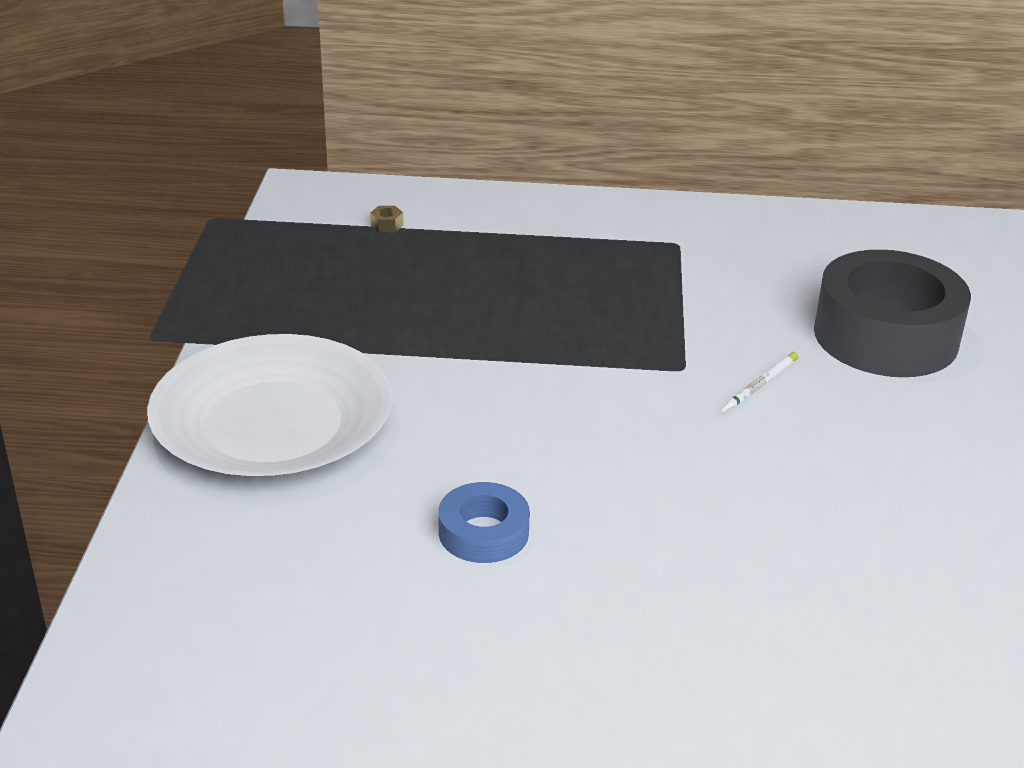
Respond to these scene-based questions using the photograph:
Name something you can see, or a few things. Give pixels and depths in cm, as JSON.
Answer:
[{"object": "pen", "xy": [761, 380], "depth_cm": 110.5}]

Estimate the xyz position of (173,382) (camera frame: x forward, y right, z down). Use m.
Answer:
(1.065, -0.248, -0.001)

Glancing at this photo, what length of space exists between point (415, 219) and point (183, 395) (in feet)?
1.10

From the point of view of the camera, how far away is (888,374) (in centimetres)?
112.3

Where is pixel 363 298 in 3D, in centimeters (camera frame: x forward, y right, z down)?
(120.1, -12.3, -7.1)

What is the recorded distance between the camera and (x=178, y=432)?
1.02 m

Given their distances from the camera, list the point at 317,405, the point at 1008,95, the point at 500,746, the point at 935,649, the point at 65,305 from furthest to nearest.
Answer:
the point at 65,305 > the point at 1008,95 > the point at 317,405 > the point at 935,649 > the point at 500,746

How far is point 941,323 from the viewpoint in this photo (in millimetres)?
1102

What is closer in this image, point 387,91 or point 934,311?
point 934,311

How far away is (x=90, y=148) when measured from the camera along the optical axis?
328.0cm

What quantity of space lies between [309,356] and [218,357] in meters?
0.07

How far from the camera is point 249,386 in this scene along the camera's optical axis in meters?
1.09

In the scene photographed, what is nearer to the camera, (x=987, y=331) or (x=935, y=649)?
(x=935, y=649)

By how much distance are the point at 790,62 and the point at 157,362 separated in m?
1.38

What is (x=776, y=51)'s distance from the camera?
5.334 ft

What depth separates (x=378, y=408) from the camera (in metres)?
1.04

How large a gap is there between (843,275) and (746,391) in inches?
5.55

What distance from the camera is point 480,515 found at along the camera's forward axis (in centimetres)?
97.7
